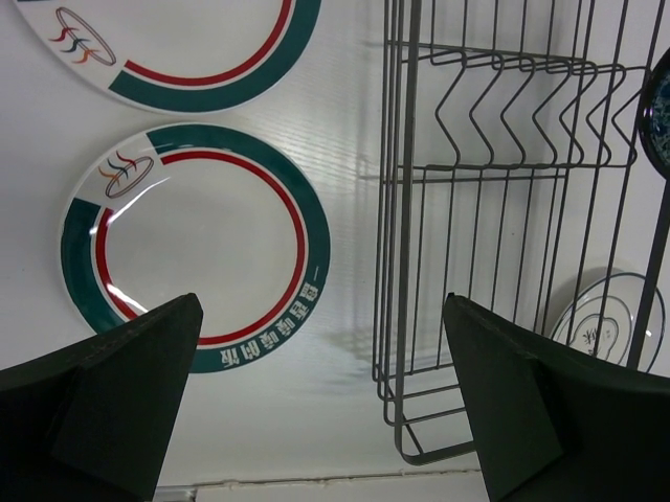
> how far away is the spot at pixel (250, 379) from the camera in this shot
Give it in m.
0.376 metres
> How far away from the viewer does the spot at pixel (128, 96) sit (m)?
0.286 metres
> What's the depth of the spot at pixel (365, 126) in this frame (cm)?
34.9 centimetres
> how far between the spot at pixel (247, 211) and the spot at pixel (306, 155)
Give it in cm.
6.7 centimetres
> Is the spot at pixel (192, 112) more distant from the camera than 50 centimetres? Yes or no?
no
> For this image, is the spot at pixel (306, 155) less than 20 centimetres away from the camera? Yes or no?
no
